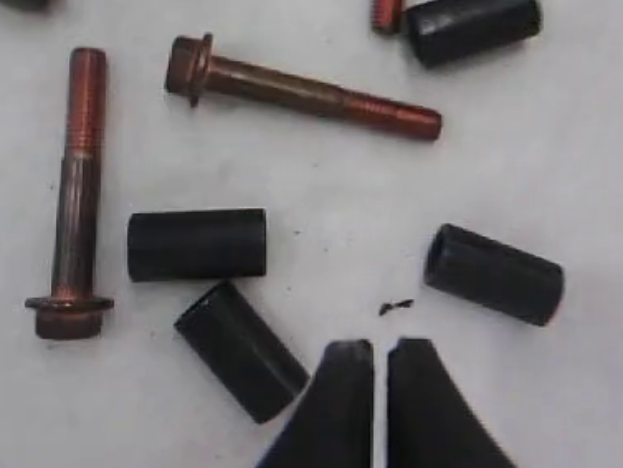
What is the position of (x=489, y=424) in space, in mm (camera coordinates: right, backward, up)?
(50, -230, -53)

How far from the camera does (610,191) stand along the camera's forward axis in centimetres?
21.7

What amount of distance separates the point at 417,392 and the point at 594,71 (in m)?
0.145

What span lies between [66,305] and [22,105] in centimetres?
5.2

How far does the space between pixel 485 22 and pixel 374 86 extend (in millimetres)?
34

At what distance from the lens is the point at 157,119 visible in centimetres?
21.3

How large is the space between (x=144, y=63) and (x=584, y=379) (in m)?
0.146

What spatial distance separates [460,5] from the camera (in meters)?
0.203

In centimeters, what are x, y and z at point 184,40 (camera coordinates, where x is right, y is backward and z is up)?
(-3.3, -20.6, 4.9)

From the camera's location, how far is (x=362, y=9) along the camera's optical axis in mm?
214

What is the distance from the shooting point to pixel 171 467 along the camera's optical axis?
0.727 ft

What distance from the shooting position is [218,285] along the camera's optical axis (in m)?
0.216

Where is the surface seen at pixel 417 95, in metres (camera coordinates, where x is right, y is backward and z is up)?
(0.029, -0.216, 0.038)

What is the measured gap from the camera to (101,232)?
8.68 inches

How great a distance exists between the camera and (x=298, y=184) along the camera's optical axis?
8.46 inches

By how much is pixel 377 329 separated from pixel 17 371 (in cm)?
9.2

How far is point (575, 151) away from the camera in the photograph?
0.215 m

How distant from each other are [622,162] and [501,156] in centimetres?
3.4
